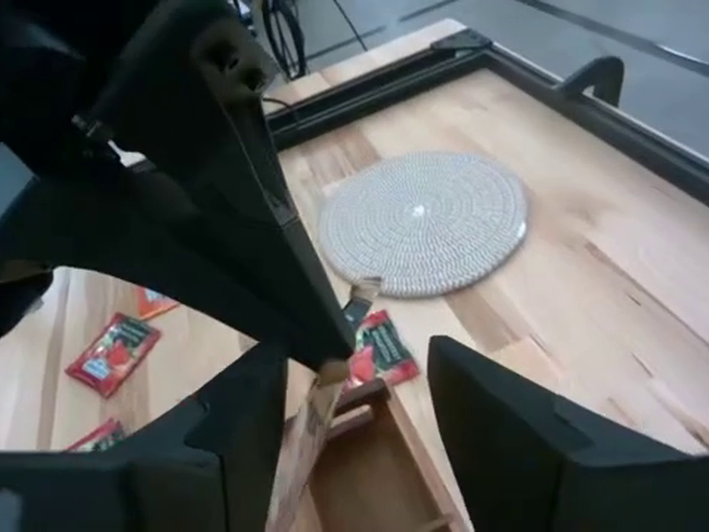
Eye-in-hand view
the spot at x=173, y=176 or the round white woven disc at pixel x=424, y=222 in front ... spot at x=173, y=176
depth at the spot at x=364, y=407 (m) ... 0.300
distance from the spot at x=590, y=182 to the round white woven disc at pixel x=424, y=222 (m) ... 0.155
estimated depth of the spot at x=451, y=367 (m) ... 0.093
